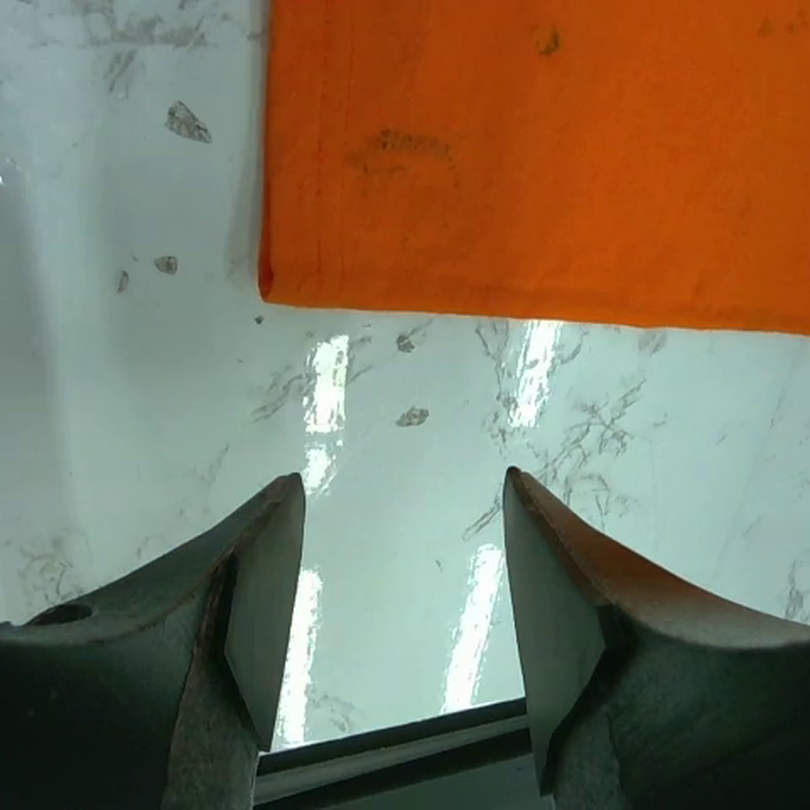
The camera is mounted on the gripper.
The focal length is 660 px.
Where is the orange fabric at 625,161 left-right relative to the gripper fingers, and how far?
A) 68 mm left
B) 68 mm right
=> B
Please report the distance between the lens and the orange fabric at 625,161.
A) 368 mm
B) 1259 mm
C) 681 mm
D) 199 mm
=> D
